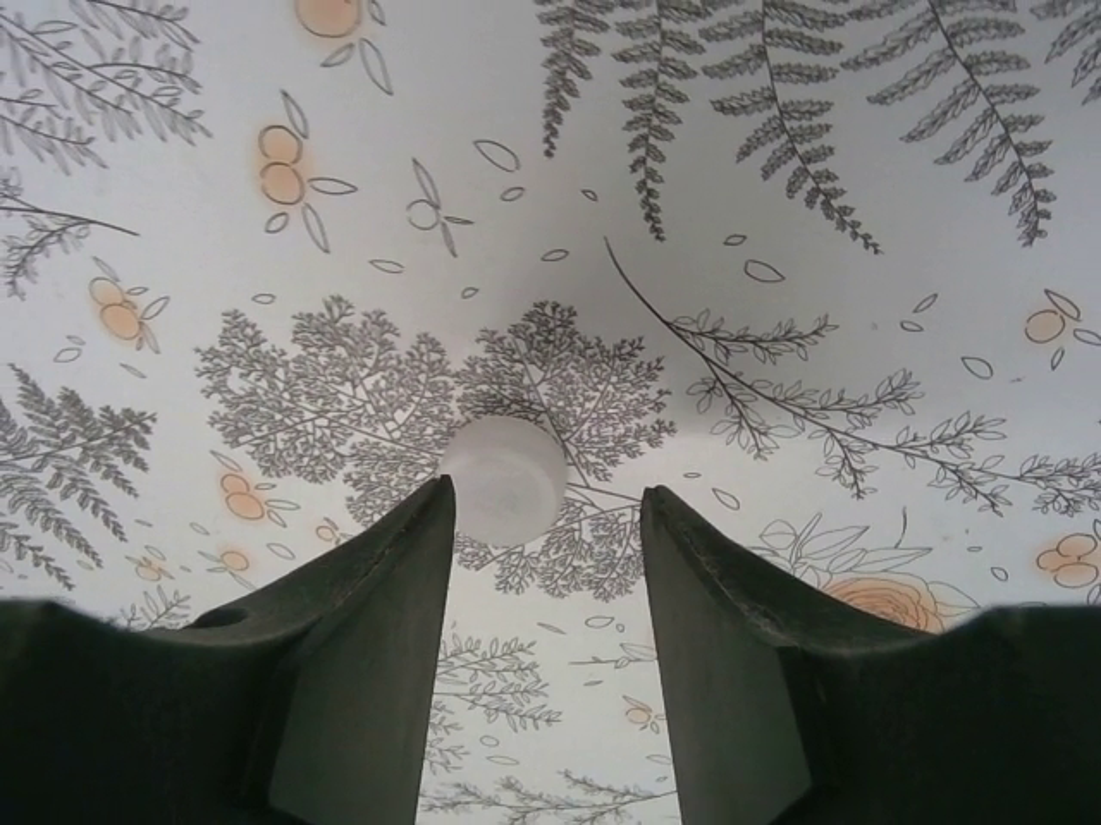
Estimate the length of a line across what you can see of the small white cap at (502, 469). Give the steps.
Actual span: about 3.3 cm
Endpoints: (502, 416), (502, 543)
Apparent span = 543 - 416 = 127 px
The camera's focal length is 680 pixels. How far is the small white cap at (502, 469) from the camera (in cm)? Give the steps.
Distance from the camera = focal length * actual span / apparent span = 680 * 3.3 / 127 = 17.7 cm
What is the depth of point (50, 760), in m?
0.04
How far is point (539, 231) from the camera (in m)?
0.14
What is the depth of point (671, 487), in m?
0.17
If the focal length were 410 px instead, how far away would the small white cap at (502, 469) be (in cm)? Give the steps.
Distance from the camera = focal length * actual span / apparent span = 410 * 3.3 / 127 = 10.7 cm
